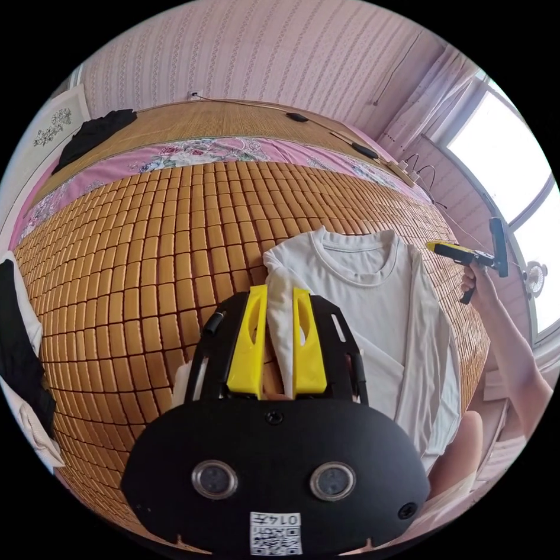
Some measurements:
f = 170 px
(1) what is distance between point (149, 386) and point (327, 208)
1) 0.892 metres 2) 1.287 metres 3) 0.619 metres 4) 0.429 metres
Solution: 4
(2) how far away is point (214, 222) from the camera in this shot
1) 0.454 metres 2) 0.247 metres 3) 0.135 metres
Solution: 2
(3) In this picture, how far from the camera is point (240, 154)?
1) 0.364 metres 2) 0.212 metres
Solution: 1
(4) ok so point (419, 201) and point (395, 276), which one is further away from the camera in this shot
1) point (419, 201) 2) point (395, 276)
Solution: 1
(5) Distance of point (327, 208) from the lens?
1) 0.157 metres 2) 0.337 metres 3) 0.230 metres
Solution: 2
